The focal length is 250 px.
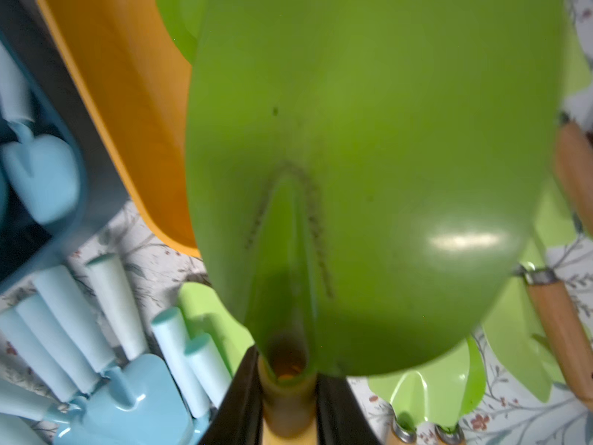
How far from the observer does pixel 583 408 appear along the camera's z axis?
22.7 centimetres

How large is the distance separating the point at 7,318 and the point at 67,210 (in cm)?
11.5

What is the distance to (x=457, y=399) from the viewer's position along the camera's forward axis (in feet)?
0.66

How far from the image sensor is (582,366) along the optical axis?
0.18m

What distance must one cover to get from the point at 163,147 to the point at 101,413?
0.787ft

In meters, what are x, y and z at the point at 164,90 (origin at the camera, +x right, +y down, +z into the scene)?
(-0.114, -0.107, 0.213)

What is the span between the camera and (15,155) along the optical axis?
20.9cm

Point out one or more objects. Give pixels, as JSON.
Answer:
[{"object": "green shovel", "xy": [371, 154]}]

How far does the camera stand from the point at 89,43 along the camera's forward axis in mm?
171

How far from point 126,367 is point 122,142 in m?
0.19

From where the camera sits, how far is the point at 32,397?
268 mm

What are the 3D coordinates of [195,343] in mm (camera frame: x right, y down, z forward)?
(-90, 100, 221)

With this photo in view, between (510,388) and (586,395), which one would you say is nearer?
(586,395)

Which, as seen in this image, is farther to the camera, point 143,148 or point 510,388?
point 510,388

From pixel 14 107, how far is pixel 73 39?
0.333 ft

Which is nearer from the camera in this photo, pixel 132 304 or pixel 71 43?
pixel 71 43

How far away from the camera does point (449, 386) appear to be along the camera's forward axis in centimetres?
20.2

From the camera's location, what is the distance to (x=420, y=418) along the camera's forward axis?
212mm
